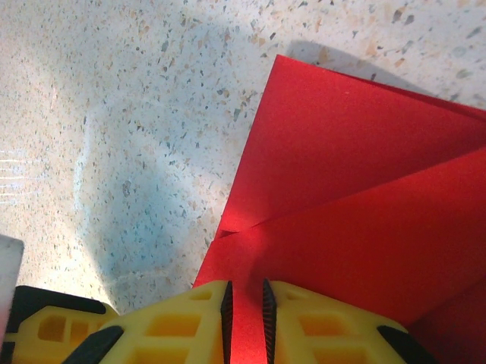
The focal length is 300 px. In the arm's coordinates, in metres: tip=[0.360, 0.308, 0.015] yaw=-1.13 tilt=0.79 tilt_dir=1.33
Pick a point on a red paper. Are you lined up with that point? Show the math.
Red paper: at (335, 136)
Where the gripper would land if it went straight down: (259, 290)
Gap right in the picture ≈ 0.027 m
Gap up in the picture ≈ 0.047 m
Picture right, in the arm's axes = (cos(yaw), sin(yaw)) = (cos(-1.13), sin(-1.13)) = (0.427, -0.904)
Picture up, in the arm's axes = (-sin(yaw), cos(yaw)) = (0.904, 0.427)
Move = gap right * picture right + gap up * picture up = 0.027 * (0.427, -0.904) + 0.047 * (0.904, 0.427) = (0.054, -0.004) m
Target = tip + move = (0.360, 0.308) + (0.054, -0.004) = (0.414, 0.304) m
Length of the move = sqrt(0.054^2 + (-0.004)^2) = 0.054 m
Lined up (within 0.02 m)? 0.054 >= 0.02, so no
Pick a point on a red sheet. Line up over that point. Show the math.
Red sheet: at (389, 240)
Where the gripper would land if it went straight down: (259, 290)
Gap right in the picture ≈ 0.040 m
Gap up in the picture ≈ 0.021 m
Picture right, in the arm's axes = (cos(yaw), sin(yaw)) = (cos(-1.13), sin(-1.13)) = (0.427, -0.904)
Picture up, in the arm's axes = (-sin(yaw), cos(yaw)) = (0.904, 0.427)
Move = gap right * picture right + gap up * picture up = 0.040 * (0.427, -0.904) + 0.021 * (0.904, 0.427) = (0.036, -0.027) m
Target = tip + move = (0.360, 0.308) + (0.036, -0.027) = (0.396, 0.281) m
Length of the move = sqrt(0.036^2 + (-0.027)^2) = 0.045 m
Lined up already (within 0.02 m)? 0.045 >= 0.02, so no
